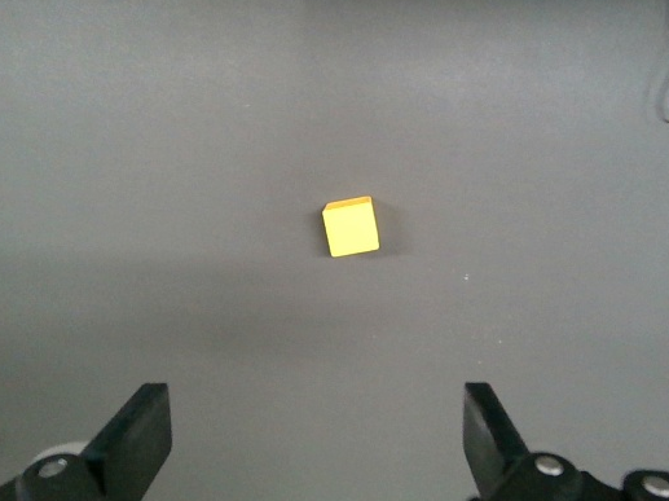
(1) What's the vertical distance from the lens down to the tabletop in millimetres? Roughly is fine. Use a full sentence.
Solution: The lens's height over the tabletop is 553 mm.
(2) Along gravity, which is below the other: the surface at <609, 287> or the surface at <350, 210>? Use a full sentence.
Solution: Of the surface at <609, 287> and the surface at <350, 210>, the surface at <609, 287> is lower.
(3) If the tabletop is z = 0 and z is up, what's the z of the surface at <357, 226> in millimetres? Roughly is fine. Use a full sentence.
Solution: Relative to the tabletop, the height of the surface at <357, 226> is 51 mm.
